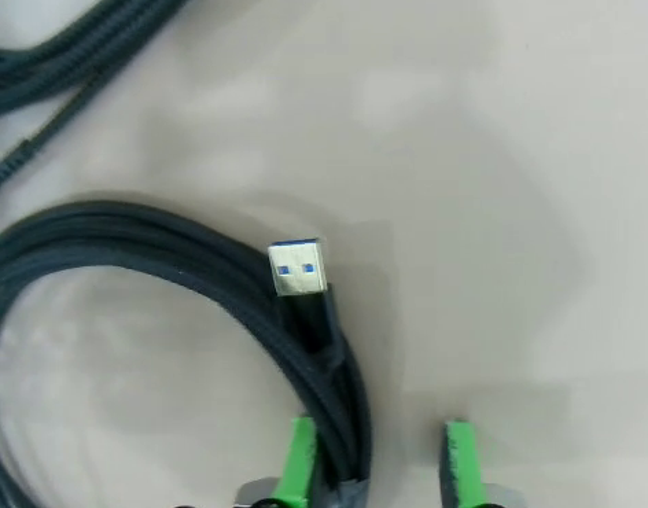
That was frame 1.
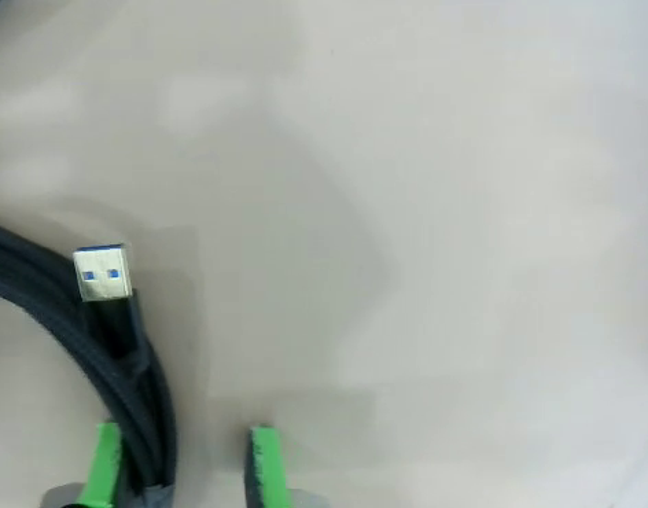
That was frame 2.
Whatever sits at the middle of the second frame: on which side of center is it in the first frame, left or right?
right
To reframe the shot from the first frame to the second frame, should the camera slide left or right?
right
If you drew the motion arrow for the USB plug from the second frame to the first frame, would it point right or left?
right
